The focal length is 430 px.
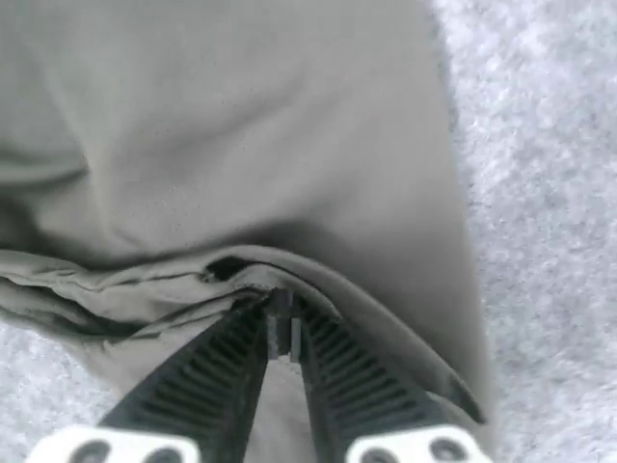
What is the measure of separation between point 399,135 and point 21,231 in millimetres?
112

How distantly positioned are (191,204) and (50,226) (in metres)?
0.04

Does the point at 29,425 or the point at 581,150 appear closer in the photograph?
the point at 581,150

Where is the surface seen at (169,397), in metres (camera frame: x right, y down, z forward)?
(-0.029, 0.033, 0.086)

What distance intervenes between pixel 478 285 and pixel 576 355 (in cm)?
5.3

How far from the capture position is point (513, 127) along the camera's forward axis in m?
0.13

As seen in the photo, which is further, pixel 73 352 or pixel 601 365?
pixel 601 365

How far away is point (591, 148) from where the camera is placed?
13.0cm

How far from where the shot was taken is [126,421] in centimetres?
7.8

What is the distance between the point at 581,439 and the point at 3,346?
0.718 feet

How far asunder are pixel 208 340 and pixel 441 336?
7.6 centimetres

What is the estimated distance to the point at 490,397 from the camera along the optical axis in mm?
155

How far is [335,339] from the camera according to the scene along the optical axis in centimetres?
10.9

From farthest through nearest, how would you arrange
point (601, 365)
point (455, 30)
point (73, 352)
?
point (601, 365)
point (73, 352)
point (455, 30)

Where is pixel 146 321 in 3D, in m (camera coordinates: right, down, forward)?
(-0.054, 0.028, 0.137)

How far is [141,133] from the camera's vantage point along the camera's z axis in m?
0.11

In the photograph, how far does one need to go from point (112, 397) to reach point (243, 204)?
0.09 meters

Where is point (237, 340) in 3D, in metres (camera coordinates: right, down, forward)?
(-0.020, 0.027, 0.107)

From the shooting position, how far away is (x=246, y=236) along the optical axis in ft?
0.41

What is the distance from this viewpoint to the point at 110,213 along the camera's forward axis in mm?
123

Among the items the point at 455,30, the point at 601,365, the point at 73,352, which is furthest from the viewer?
the point at 601,365

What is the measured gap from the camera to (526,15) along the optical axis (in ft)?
0.38

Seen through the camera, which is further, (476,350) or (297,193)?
(476,350)
